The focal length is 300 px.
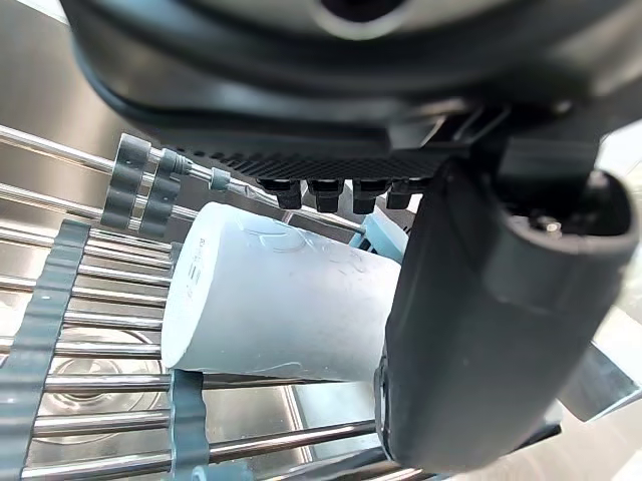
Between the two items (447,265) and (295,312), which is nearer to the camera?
(447,265)

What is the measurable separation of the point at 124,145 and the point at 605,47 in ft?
0.669

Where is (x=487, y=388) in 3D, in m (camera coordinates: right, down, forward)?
(0.029, 0.025, 0.057)

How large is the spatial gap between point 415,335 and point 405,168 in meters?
0.036

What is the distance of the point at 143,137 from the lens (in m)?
0.262

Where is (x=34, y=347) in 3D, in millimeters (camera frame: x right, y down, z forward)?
(-114, 35, 112)

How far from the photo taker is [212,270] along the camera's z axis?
0.353 feet

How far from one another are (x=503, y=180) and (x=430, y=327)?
29 mm

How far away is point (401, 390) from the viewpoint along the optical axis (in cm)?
6.9

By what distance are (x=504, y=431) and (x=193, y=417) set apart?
0.328ft

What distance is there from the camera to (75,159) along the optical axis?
168mm

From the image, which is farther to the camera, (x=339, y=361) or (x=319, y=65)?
(x=339, y=361)

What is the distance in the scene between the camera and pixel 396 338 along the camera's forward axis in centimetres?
6.7

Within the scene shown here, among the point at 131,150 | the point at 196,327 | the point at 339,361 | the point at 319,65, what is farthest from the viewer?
the point at 131,150

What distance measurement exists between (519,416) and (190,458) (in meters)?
0.100

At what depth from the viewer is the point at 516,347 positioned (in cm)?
5.1

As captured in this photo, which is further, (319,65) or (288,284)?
(288,284)

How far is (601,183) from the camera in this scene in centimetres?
4.7

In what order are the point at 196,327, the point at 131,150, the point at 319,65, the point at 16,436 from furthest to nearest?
the point at 131,150, the point at 196,327, the point at 16,436, the point at 319,65

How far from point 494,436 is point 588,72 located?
6.9cm

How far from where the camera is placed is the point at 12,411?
0.069 m

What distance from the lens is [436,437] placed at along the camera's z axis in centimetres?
6.8

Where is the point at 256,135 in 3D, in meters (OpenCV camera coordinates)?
(-0.014, -0.021, 0.053)
